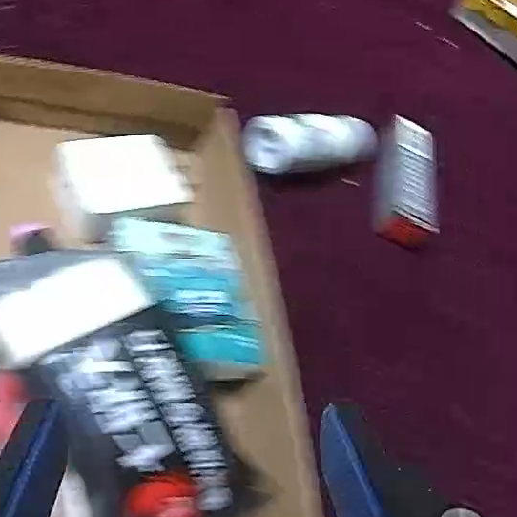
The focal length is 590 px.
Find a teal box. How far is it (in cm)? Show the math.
Location: (190, 297)
Edges: (153, 219), (260, 370)
Size in pixels = sqrt((260 - 153)**2 + (370 - 219)**2) = 185 px
True size ~ 8.2 cm
Distance = focal length * true size / size in pixels = 590 * 8.2 / 185 = 26.2 cm
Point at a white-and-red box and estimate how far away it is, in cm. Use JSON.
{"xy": [408, 182], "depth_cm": 34.7}
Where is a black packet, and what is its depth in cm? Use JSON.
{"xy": [142, 421], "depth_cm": 18.1}
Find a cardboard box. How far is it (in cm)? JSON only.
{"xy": [287, 421], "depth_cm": 22.3}
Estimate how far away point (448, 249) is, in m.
0.367
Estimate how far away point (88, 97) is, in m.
0.290
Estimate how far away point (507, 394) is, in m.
0.318
